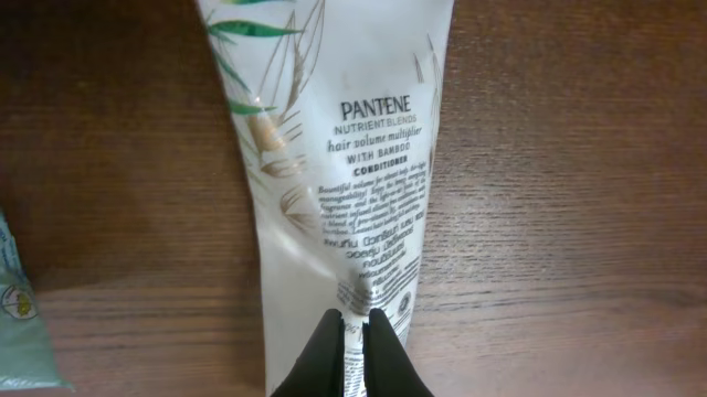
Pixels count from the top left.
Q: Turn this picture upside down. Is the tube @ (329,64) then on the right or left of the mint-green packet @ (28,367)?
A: left
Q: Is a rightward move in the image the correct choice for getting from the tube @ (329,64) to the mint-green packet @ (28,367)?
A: no
